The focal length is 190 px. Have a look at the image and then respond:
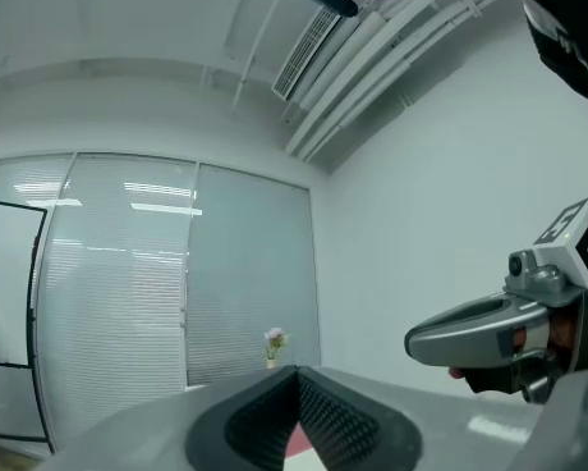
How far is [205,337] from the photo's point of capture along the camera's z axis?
42.65 inches

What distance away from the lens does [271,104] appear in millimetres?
2098

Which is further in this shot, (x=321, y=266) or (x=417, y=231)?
(x=321, y=266)

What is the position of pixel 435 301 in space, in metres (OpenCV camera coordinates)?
(0.832, 0.357, 0.930)

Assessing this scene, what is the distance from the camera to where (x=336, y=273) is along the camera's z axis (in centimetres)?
172.9

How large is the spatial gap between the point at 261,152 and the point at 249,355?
1.763 meters

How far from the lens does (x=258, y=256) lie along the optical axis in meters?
1.461

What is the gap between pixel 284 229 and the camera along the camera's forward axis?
164.7cm

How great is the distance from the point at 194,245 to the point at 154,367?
0.868 meters

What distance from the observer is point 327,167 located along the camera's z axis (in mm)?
2188

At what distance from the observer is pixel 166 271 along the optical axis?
1.123 meters

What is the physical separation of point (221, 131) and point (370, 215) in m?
1.542

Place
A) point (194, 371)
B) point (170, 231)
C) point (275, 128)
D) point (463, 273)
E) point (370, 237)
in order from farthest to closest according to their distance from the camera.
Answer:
point (275, 128) → point (370, 237) → point (170, 231) → point (194, 371) → point (463, 273)

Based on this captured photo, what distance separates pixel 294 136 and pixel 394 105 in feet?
3.079

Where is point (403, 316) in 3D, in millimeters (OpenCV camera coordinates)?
(721, 509, 1079)

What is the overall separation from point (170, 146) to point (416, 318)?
222.7cm

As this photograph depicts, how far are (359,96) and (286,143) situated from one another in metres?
0.875

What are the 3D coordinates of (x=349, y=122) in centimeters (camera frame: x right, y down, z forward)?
(49.8, -104.8, 165.2)

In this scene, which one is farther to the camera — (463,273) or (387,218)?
(387,218)

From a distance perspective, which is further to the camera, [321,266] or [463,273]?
[321,266]

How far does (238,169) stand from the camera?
5.348 ft

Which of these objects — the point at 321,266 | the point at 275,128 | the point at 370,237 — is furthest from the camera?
the point at 275,128

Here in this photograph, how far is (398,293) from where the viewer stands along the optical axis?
3.794 feet
